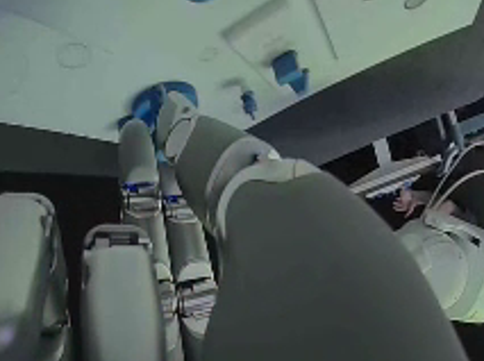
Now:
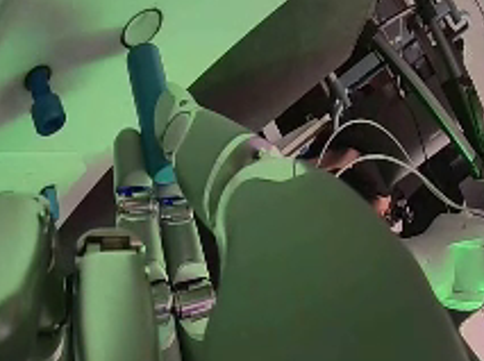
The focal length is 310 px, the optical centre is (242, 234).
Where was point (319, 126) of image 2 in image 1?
[428, 164]
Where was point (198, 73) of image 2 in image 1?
[409, 47]
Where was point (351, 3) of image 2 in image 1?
out of view
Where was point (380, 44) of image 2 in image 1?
out of view
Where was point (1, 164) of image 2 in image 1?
[310, 28]
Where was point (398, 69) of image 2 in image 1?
out of view
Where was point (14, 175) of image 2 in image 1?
[304, 43]
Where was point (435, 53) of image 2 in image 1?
out of view
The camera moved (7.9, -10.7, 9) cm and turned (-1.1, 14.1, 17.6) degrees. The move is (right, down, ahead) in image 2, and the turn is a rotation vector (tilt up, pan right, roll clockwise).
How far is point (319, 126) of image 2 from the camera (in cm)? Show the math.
Same point in image 1: (428, 164)
Lens distortion: too large to triangulate
Depth by eye: about 133.1 cm
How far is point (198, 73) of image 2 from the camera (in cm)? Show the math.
Same point in image 1: (409, 47)
Lens distortion: too large to triangulate
Depth by eye: about 21.1 cm
